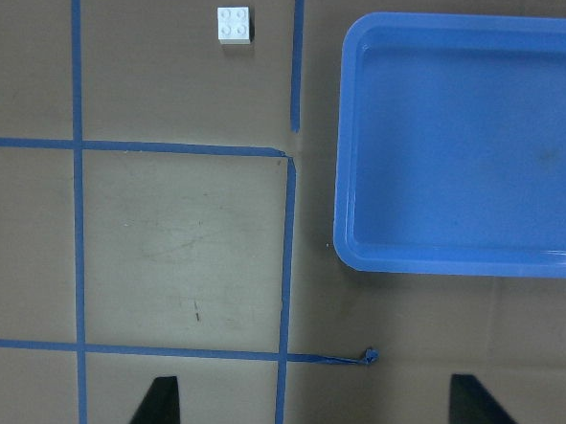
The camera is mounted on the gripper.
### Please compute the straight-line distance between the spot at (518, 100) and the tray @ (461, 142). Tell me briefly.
Around 7.5 centimetres, point to point.

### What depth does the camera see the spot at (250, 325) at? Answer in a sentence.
It's about 52.6 centimetres away.

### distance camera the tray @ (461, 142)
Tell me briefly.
49.3 centimetres or so.

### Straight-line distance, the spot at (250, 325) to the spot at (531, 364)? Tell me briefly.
33.6 centimetres or so.

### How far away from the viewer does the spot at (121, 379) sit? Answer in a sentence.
The camera is 53.7 centimetres from the spot at (121, 379).

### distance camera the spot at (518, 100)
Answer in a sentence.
Its depth is about 48.7 centimetres.

